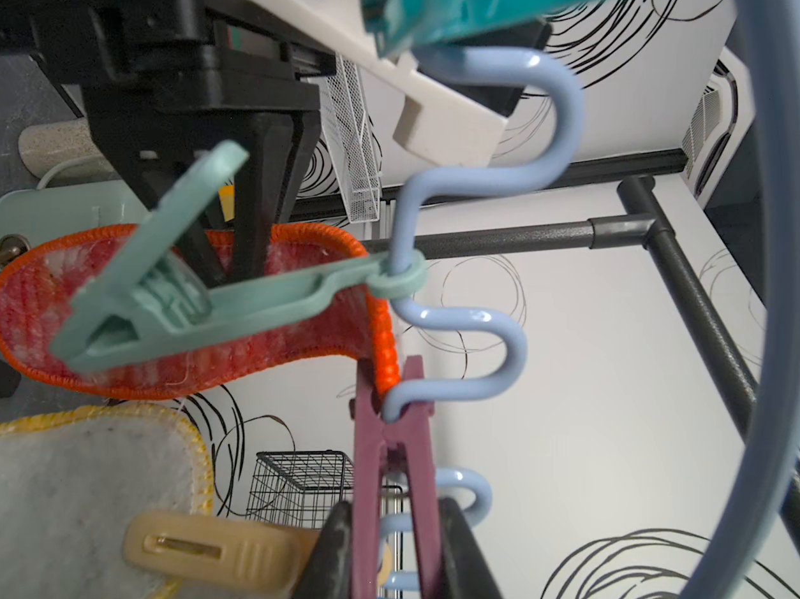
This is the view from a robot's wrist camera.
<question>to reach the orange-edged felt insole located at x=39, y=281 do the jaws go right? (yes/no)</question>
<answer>No.</answer>
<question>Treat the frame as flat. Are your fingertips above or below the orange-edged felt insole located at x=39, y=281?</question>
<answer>Below.</answer>
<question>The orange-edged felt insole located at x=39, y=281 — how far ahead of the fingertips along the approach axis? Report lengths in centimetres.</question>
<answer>10.4 cm.</answer>
